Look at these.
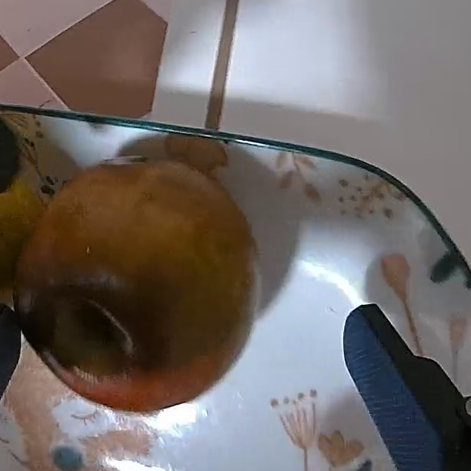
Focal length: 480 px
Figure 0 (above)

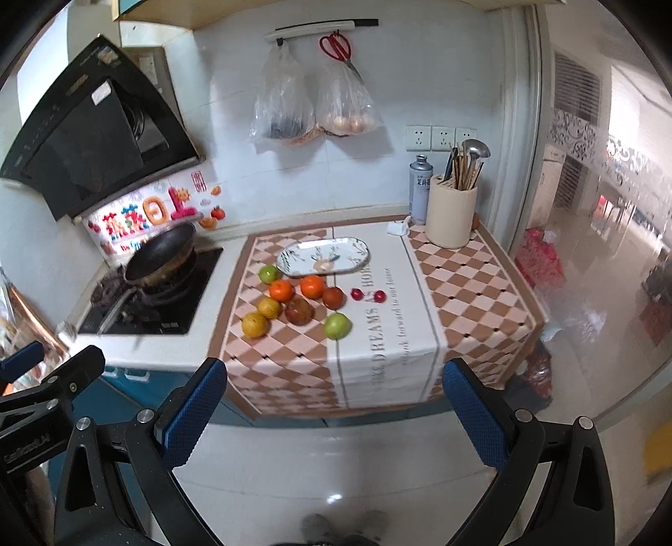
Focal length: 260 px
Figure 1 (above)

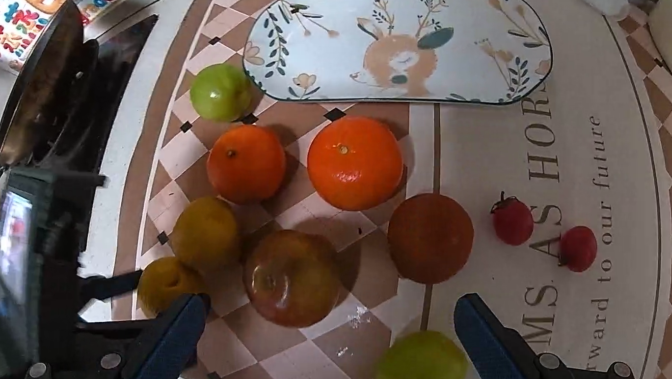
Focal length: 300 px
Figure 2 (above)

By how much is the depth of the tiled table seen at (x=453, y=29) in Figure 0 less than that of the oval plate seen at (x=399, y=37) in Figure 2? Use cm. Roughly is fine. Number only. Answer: 8
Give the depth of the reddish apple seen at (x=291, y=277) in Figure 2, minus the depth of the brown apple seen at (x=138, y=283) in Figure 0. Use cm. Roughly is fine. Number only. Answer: 7
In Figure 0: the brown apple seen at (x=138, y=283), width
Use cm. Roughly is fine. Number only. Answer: 6
